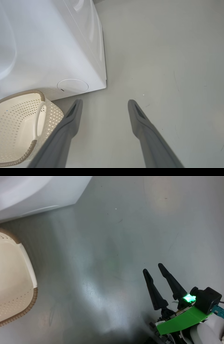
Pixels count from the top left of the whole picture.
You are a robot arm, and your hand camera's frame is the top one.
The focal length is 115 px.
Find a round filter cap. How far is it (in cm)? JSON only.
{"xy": [72, 86], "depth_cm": 41.2}
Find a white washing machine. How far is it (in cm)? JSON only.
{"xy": [45, 46], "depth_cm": 25.3}
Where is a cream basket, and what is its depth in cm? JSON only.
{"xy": [17, 94], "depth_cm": 41.2}
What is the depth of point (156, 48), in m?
0.461
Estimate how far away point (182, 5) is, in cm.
52.0
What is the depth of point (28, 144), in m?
0.455
